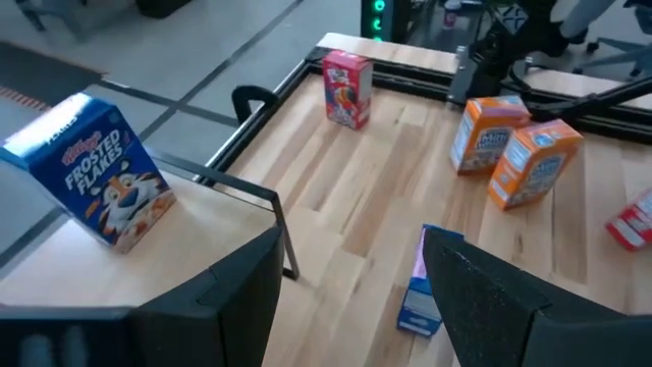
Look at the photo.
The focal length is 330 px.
To grasp the red box located at (x=347, y=67), what opening width is needed?
A) 81 millimetres B) 116 millimetres
A)
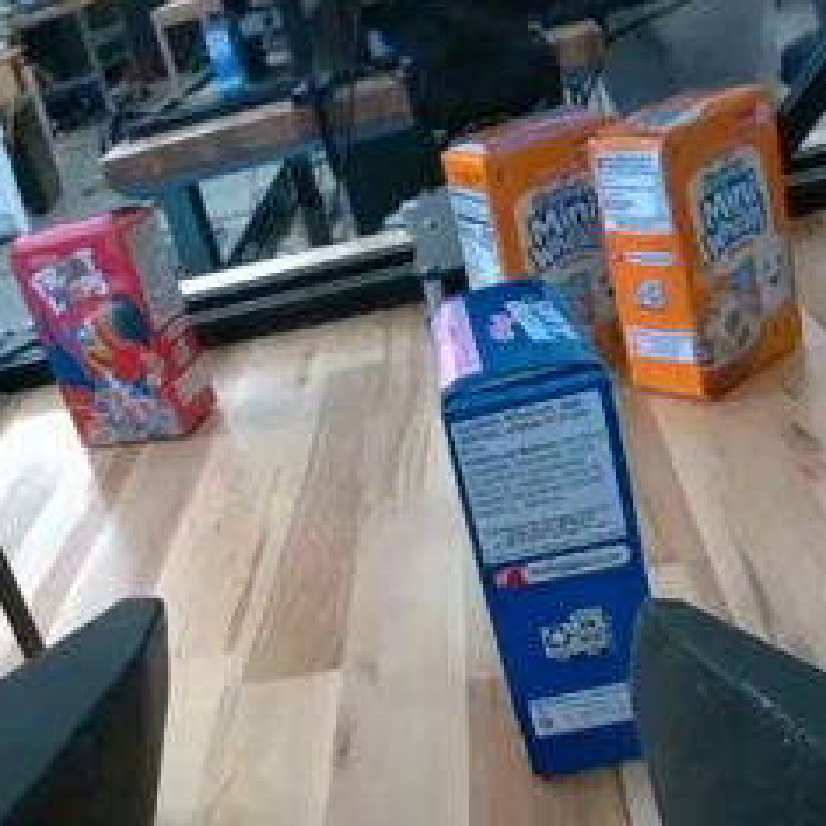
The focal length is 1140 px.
To grasp the blue box located at (x=533, y=435), what opening width is needed?
A) 94 millimetres B) 26 millimetres C) 40 millimetres D) 62 millimetres
C)
